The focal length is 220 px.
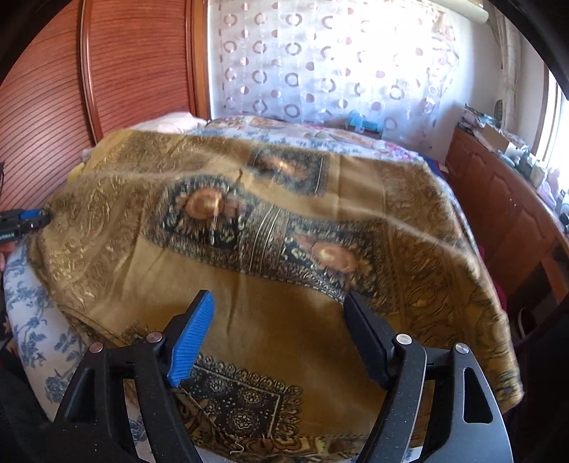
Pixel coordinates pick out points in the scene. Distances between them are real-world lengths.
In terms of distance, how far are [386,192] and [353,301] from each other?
16.2 cm

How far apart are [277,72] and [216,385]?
6.976 ft

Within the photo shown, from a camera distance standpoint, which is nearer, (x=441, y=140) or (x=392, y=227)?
(x=392, y=227)

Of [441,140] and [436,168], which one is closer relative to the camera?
[436,168]

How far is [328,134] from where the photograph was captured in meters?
1.146

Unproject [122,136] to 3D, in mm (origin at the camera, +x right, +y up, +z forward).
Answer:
(-280, 173, 279)

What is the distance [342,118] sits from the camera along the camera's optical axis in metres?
1.700

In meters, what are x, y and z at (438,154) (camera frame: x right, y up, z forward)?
(1.490, 0.767, 1.551)

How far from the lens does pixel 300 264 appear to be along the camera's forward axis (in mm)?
134

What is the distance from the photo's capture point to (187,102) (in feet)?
3.402

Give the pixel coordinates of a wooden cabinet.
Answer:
[505,199]

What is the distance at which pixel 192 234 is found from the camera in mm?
143

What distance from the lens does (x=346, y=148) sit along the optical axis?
1013 mm

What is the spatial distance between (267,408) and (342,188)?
0.686 ft

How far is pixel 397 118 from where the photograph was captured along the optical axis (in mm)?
1499

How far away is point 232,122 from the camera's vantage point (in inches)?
47.56

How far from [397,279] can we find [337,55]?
1.968 meters

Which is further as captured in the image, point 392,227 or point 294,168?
point 294,168
